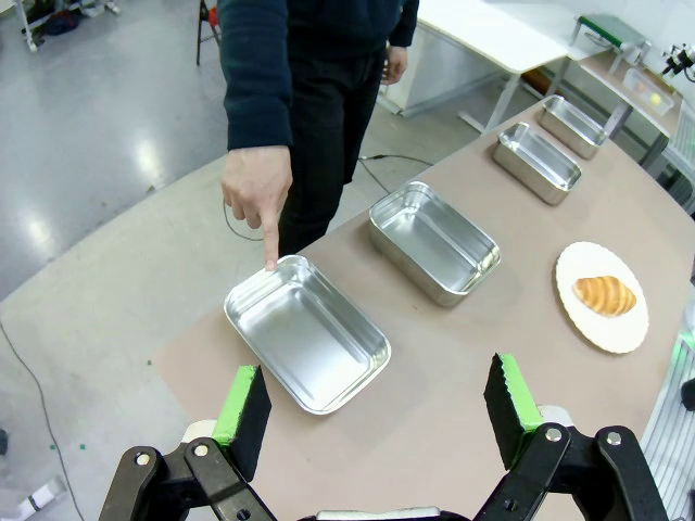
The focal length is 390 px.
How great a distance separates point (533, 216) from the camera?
2.249 feet

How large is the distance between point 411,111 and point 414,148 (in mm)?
346

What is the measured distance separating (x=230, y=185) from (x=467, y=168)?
1.551 ft

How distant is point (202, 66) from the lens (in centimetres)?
233.0

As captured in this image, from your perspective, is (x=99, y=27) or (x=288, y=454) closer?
(x=288, y=454)

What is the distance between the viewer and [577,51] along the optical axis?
152.5 centimetres

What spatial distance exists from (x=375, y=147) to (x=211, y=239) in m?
0.994

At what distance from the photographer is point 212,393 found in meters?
0.438

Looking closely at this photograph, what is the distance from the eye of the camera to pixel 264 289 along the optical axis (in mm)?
495

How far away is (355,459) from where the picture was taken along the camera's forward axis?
422 millimetres

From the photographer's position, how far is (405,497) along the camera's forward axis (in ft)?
1.321

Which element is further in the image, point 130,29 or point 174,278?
point 130,29

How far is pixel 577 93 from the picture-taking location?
284.8 centimetres

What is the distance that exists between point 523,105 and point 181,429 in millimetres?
2976

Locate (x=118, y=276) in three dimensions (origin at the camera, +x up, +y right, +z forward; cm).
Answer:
(-4.0, -94.9, 144.8)

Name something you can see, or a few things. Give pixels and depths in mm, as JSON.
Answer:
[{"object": "golden-brown croissant", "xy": [604, 293], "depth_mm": 566}, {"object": "round white plate", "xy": [620, 326], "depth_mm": 567}]

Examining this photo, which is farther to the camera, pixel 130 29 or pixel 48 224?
pixel 130 29

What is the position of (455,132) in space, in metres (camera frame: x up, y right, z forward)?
(0.805, 0.649, 2.228)
